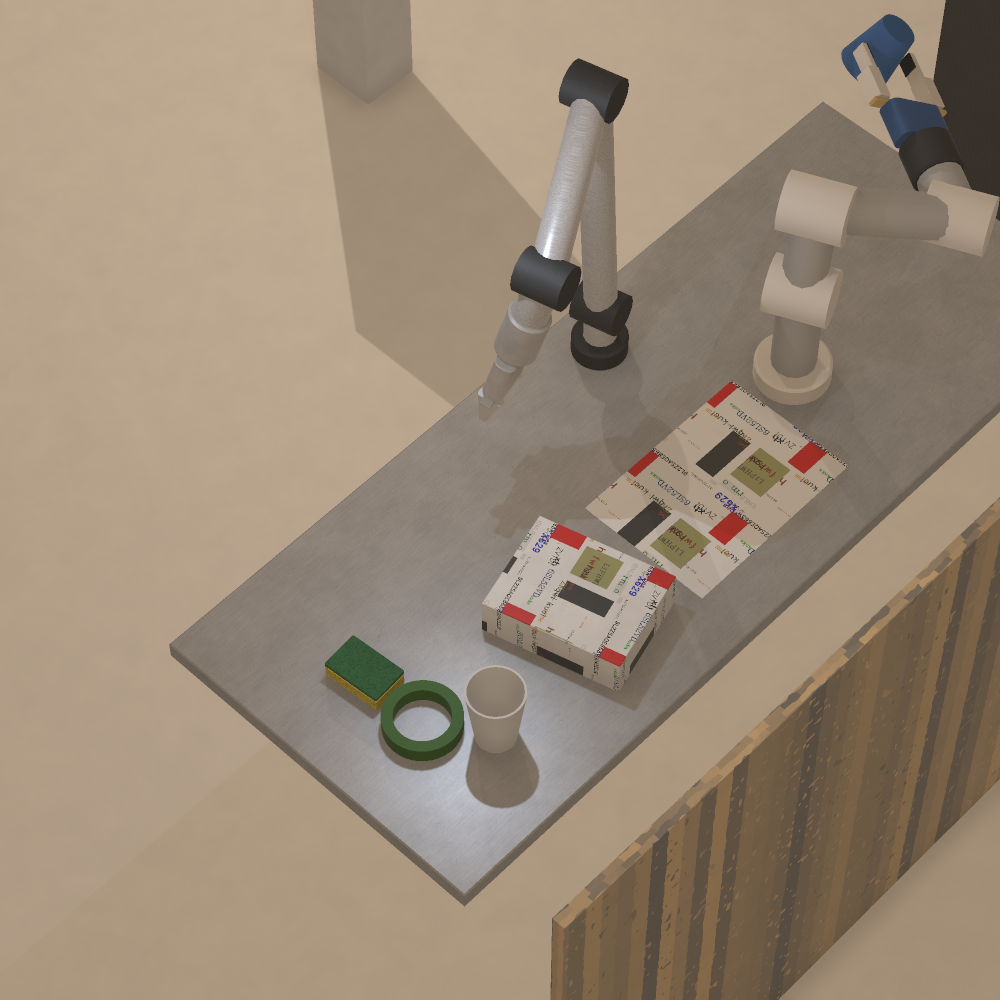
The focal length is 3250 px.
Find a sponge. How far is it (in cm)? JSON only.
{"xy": [364, 672], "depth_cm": 416.9}
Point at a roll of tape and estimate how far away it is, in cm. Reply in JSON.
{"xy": [416, 694], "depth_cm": 416.5}
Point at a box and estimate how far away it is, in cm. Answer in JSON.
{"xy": [578, 603], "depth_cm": 418.7}
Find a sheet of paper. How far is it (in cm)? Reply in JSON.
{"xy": [716, 488], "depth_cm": 436.8}
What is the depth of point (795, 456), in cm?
439.8
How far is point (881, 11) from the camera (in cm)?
584.3
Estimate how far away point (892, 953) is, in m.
4.76
